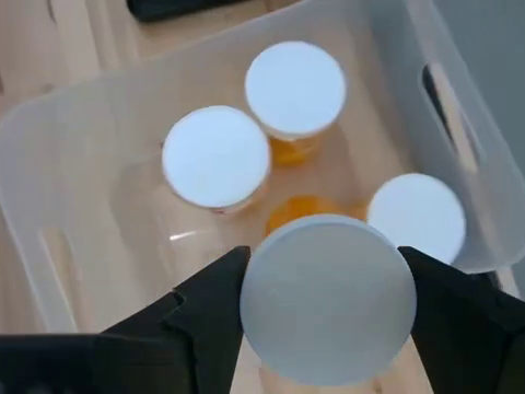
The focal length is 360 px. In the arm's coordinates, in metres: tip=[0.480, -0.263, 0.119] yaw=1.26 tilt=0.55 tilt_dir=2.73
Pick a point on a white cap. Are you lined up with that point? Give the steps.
White cap: at (326, 284)
Going straight down, the gripper lands at: (330, 259)
Error right in the picture: about -0.005 m
Error up in the picture: about -0.006 m
Picture right, in the arm's axes = (cos(yaw), sin(yaw)) = (cos(1.26), sin(1.26)) = (0.306, 0.952)
Picture up, in the arm's axes = (-sin(yaw), cos(yaw)) = (-0.952, 0.306)
Move = error right * picture right + error up * picture up = -0.005 * (0.306, 0.952) + (-0.006) * (-0.952, 0.306) = (0.004, -0.007) m
Goal = tip + move = (0.480, -0.263) + (0.004, -0.007) = (0.484, -0.270) m
Distance to move = sqrt(0.004^2 + (-0.007)^2) = 0.008 m
Lined up (within 0.02 m)? 0.008 < 0.02, so yes
